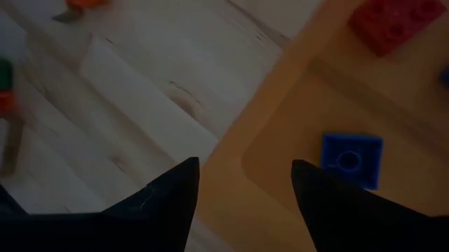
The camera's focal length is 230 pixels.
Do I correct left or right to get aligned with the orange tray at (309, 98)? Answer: The orange tray at (309, 98)? right.
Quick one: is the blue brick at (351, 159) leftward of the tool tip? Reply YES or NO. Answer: NO.
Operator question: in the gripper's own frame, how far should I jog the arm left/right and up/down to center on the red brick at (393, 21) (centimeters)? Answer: It's 8.0 cm right and 6.7 cm up in the gripper's frame.
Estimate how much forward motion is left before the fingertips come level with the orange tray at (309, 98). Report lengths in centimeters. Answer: Close to 6.2 cm.
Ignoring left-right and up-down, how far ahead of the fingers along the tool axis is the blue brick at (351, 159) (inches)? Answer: About 1.2 in along the axis.
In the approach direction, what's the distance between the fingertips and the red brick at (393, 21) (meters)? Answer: The red brick at (393, 21): 0.040 m.
